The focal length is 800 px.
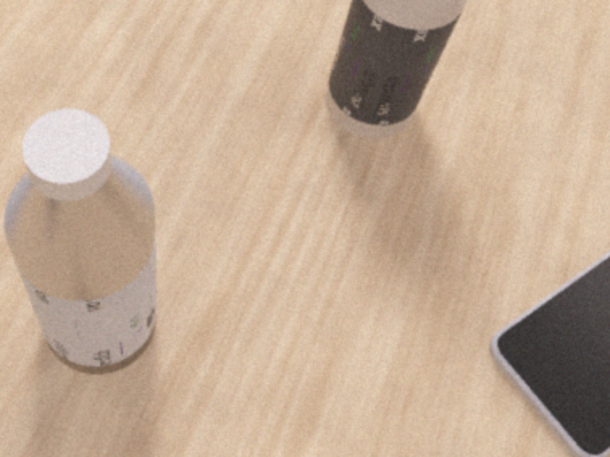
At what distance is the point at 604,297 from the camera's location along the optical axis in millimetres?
462

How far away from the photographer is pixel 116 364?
1.311 feet

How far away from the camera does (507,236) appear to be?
0.479 m

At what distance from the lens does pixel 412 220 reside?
0.474m

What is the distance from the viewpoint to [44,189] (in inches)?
10.46

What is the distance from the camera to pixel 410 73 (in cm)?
43.7
